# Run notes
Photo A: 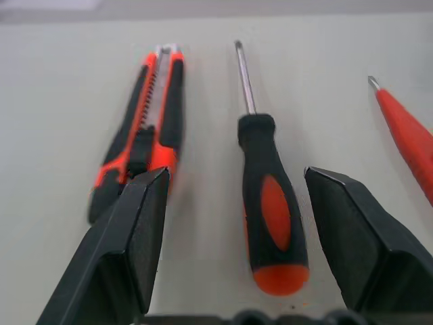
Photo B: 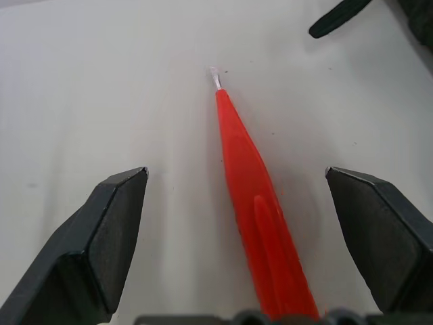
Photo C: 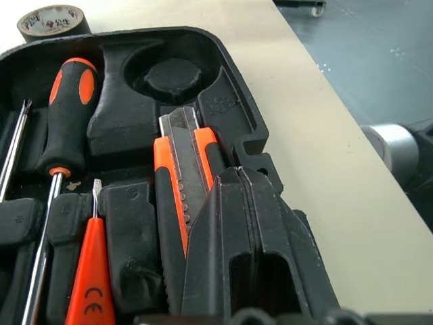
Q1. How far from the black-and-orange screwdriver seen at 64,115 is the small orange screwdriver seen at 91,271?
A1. around 8.1 cm

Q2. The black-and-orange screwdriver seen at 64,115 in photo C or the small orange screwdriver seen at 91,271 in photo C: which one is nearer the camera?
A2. the small orange screwdriver

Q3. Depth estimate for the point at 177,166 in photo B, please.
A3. around 11.9 cm

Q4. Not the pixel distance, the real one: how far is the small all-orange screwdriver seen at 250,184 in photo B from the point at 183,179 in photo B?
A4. around 2.9 cm

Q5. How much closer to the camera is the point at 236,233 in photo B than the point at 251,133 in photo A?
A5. 4.4 cm

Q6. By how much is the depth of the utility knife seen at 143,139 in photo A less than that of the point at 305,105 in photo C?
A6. 3.0 cm

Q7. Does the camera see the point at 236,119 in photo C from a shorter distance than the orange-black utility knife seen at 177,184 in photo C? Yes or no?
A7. no

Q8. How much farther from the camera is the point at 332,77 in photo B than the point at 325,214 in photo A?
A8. 4.6 cm

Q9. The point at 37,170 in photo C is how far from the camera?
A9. around 12.6 cm

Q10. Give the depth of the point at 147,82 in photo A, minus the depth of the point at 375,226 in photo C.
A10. 5.7 cm

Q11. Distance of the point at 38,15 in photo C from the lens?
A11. around 22.2 cm

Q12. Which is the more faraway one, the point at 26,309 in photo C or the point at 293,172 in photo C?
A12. the point at 293,172 in photo C

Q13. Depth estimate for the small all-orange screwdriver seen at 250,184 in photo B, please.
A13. around 10.6 cm

